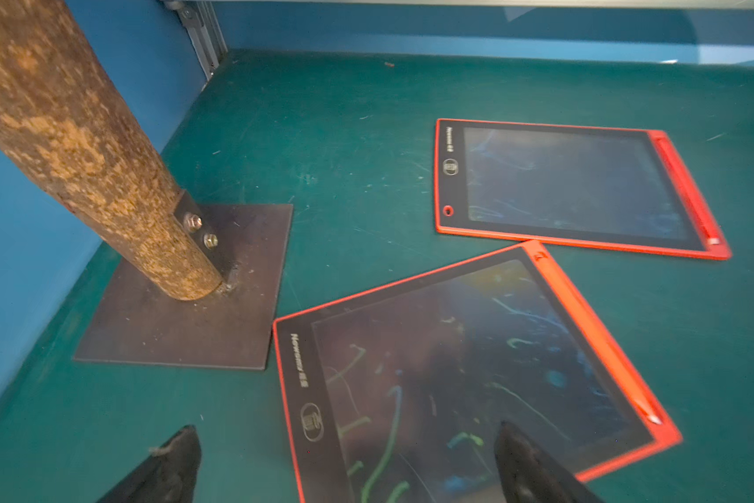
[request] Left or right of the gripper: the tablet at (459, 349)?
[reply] Right.
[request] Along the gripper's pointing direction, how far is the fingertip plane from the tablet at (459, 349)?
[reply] 9.1 cm.
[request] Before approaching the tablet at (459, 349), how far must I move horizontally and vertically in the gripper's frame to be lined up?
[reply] Right by 7.6 cm, then down by 5.2 cm.
